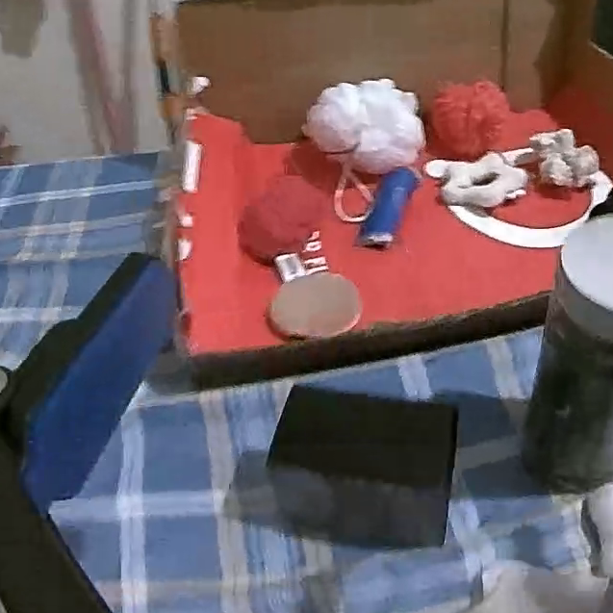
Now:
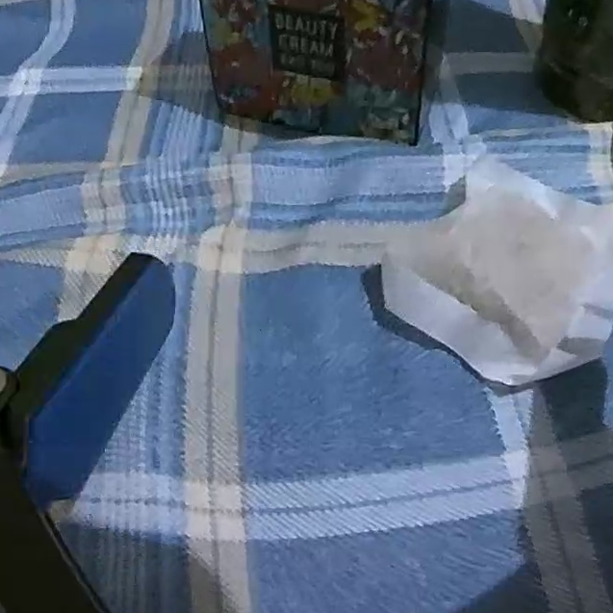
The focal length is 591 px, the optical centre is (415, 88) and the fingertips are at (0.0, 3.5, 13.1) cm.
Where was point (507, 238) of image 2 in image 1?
out of view
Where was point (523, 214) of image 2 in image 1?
[521, 596]
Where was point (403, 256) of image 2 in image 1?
out of view
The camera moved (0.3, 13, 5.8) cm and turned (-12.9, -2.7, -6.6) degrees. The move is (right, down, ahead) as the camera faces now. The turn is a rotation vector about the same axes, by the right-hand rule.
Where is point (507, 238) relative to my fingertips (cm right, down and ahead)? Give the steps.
Same point in image 1: out of view, so can't triangulate
Depth ≈ 13.9 cm
Right of the camera = (x - centre x) * depth / focal length = (507 - 415) * 13.9 / 591 = 2.2 cm
Down from the camera = (y - centre y) * depth / focal length = (238 - 88) * 13.9 / 591 = 3.5 cm
Offset = (right, down, depth) - fingertips = (2.2, 3.5, 13.9) - (0.0, 3.5, 13.1) = (2.2, 0.0, 0.8) cm
Would closing now pinch that exact spot? maybe
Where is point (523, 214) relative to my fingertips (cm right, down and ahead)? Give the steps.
Same point in image 1: (521, 596)
Lens distortion: too large to triangulate
Depth ≈ 14.7 cm
Right of the camera = (x - centre x) * depth / focal length = (523 - 415) * 14.7 / 591 = 2.7 cm
Down from the camera = (y - centre y) * depth / focal length = (214 - 88) * 14.7 / 591 = 3.1 cm
Offset = (right, down, depth) - fingertips = (2.7, 3.1, 14.7) - (0.0, 3.5, 13.1) = (2.7, -0.4, 1.6) cm
Would closing now pinch that exact spot? no
